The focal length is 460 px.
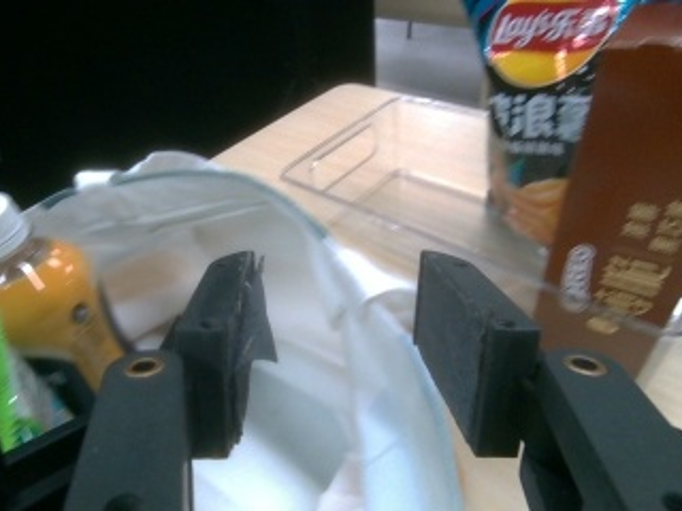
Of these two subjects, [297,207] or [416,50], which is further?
[416,50]

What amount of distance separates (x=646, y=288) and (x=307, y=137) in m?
0.409

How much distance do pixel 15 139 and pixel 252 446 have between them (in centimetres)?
109.8

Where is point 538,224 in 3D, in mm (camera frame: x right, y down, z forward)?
(120, -19, 298)

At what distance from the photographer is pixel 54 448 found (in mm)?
61

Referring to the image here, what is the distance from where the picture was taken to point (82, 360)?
21.8 centimetres

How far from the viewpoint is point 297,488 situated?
250mm

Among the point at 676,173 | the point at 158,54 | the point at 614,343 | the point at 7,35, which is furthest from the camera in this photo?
the point at 158,54

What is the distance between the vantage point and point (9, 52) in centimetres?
93.8

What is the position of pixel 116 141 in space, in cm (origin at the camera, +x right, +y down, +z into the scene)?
(-60.9, -30.9, 120.0)

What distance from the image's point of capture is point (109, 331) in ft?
0.756

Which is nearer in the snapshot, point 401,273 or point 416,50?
point 401,273

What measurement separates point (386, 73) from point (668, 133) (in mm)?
2171

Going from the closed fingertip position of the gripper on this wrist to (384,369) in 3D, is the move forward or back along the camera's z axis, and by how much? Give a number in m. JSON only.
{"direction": "forward", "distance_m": 0.059}

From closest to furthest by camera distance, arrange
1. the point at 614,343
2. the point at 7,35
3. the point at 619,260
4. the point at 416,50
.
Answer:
the point at 619,260 → the point at 614,343 → the point at 7,35 → the point at 416,50

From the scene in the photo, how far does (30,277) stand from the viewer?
19.3cm

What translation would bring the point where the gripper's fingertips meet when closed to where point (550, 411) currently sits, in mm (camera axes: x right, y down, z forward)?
(31, 15, -47)

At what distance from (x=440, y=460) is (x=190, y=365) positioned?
101mm

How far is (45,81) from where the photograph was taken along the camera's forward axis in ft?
3.326

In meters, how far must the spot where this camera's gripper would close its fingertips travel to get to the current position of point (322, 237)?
0.069

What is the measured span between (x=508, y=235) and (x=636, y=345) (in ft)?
0.563

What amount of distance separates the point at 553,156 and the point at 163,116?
123.7 cm

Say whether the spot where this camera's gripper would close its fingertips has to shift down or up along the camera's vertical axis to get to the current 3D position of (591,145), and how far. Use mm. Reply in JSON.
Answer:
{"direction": "up", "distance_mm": 48}

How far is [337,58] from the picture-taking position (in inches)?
57.15

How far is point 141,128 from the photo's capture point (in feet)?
4.067

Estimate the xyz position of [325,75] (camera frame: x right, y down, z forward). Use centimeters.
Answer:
(-5.5, -59.0, 152.1)

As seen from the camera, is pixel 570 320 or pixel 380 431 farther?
pixel 570 320
